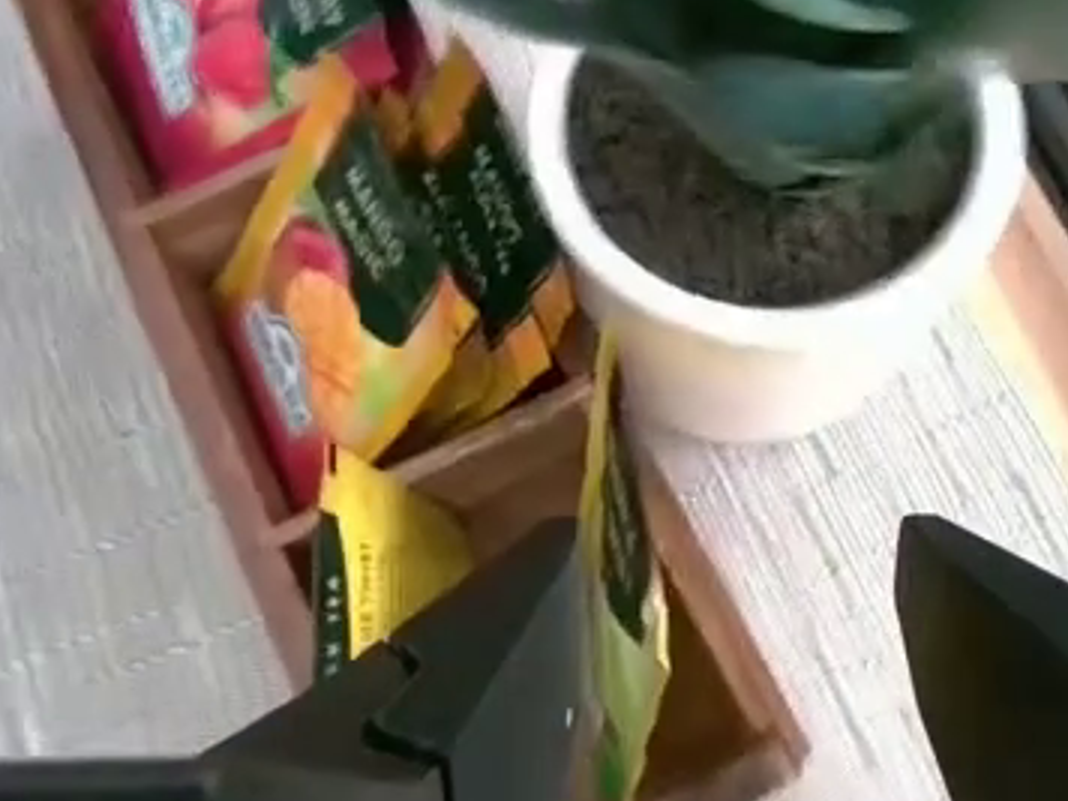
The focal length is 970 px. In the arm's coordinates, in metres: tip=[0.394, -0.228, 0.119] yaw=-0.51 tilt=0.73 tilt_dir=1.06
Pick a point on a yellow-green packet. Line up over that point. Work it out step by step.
Yellow-green packet: pixel (625, 598)
Spot straight below the gripper: (720, 634)
Error right in the picture ≈ -0.017 m
Error up in the picture ≈ 0.001 m
Picture right, in the arm's axes = (cos(yaw), sin(yaw)) = (cos(-0.51), sin(-0.51)) = (0.873, -0.488)
Picture up, in the arm's axes = (-sin(yaw), cos(yaw)) = (0.488, 0.873)
Move = error right × picture right + error up × picture up = -0.017 × (0.873, -0.488) + 0.001 × (0.488, 0.873) = (-0.014, 0.009) m
Goal = tip + move = (0.394, -0.228) + (-0.014, 0.009) = (0.380, -0.219) m
Distance to move = √((-0.014)² + 0.009²) = 0.017 m
Lined up already (within 0.02 m)? 0.017 < 0.02, so yes
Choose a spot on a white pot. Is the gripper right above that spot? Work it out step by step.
White pot: pixel (769, 268)
Spot straight below the gripper: (720, 634)
Error right in the picture ≈ 0.008 m
Error up in the picture ≈ 0.062 m
Picture right, in the arm's axes = (cos(yaw), sin(yaw)) = (cos(-0.51), sin(-0.51)) = (0.873, -0.488)
Picture up, in the arm's axes = (-sin(yaw), cos(yaw)) = (0.488, 0.873)
Move = error right × picture right + error up × picture up = 0.008 × (0.873, -0.488) + 0.062 × (0.488, 0.873) = (0.037, 0.050) m
Goal = tip + move = (0.394, -0.228) + (0.037, 0.050) = (0.431, -0.178) m
Distance to move = √(0.037² + 0.050²) = 0.062 m
Lined up (within 0.02 m)? 0.062 ≥ 0.02, so no
